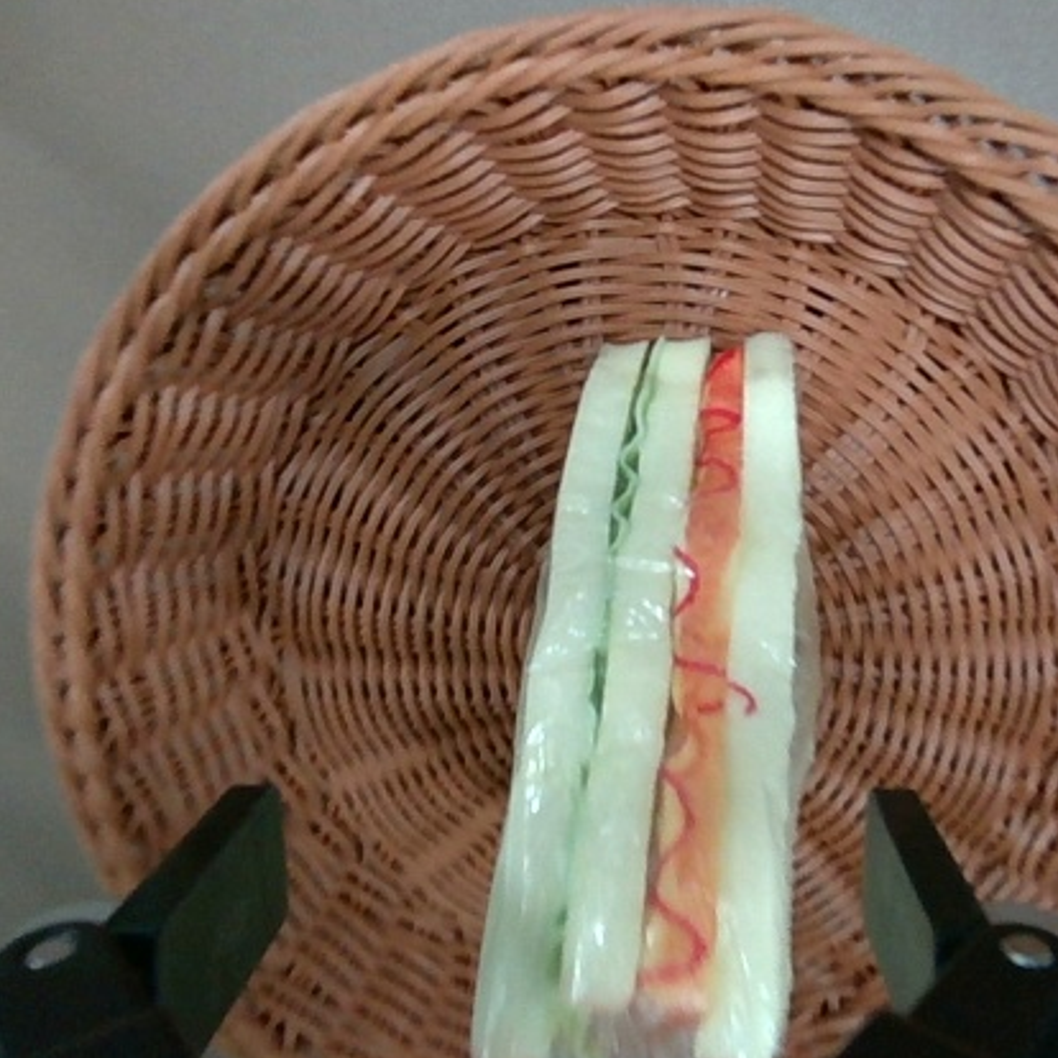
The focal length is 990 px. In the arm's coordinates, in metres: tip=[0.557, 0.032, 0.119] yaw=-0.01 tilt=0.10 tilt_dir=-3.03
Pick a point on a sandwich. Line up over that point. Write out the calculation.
Sandwich: at (663, 678)
Where the gripper would land: (592, 774)
Gap right in the image ≈ 0.012 m
Gap up in the image ≈ 0.013 m
Image right, in the arm's axes = (cos(yaw), sin(yaw)) = (cos(-0.01), sin(-0.01)) = (1.000, -0.010)
Image up, in the arm's axes = (-sin(yaw), cos(yaw)) = (0.010, 1.000)
Move = gap right × image right + gap up × image up = 0.012 × (1.000, -0.010) + 0.013 × (0.010, 1.000) = (0.012, 0.013) m
Goal = tip + move = (0.557, 0.032) + (0.012, 0.013) = (0.569, 0.045) m
Distance to move = √(0.012² + 0.013²) = 0.018 m
Lined up already (within 0.02 m)? 0.018 < 0.02, so yes
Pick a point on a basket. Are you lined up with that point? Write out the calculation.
Basket: at (343, 371)
Where the gripper would land: (592, 774)
Gap right in the image ≈ -0.079 m
Gap up in the image ≈ 0.065 m
Image right, in the arm's axes = (cos(yaw), sin(yaw)) = (cos(-0.01), sin(-0.01)) = (1.000, -0.010)
Image up, in the arm's axes = (-sin(yaw), cos(yaw)) = (0.010, 1.000)
Move = gap right × image right + gap up × image up = -0.079 × (1.000, -0.010) + 0.065 × (0.010, 1.000) = (-0.078, 0.066) m
Goal = tip + move = (0.557, 0.032) + (-0.078, 0.066) = (0.479, 0.098) m
Distance to move = √((-0.078)² + 0.066²) = 0.102 m
Lined up (within 0.02 m)? 0.102 ≥ 0.02, so no
